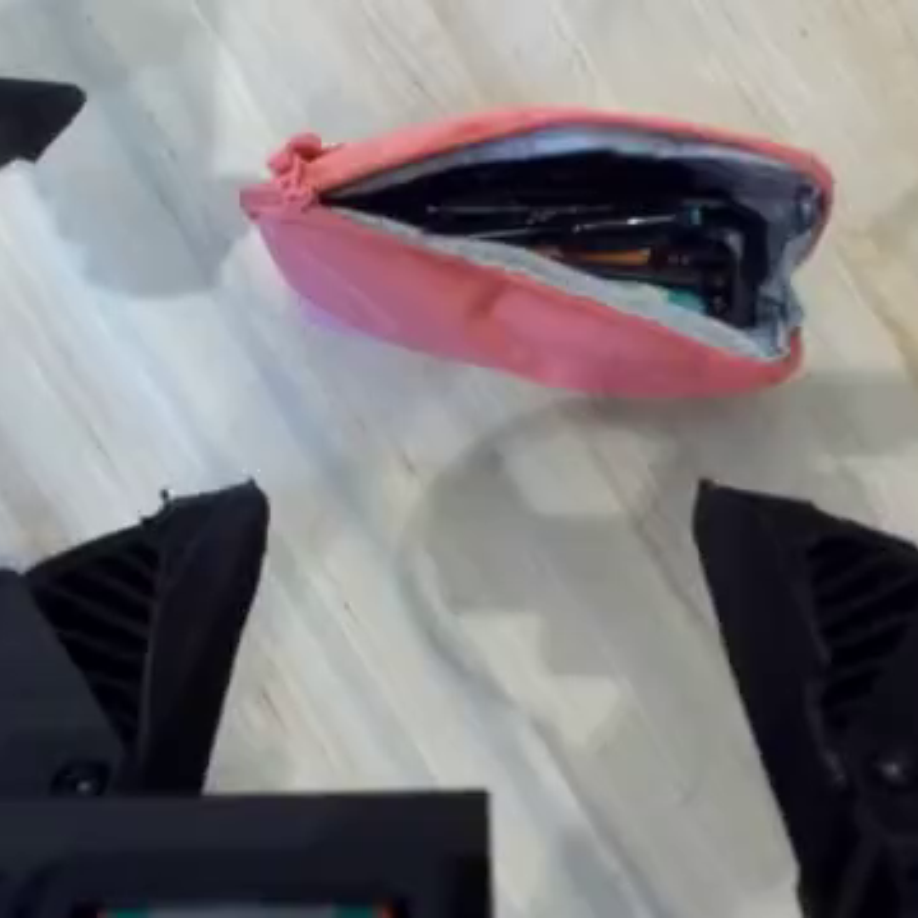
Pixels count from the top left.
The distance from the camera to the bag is 0.336 m.
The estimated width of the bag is 0.102 m.
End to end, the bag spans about 0.214 m.
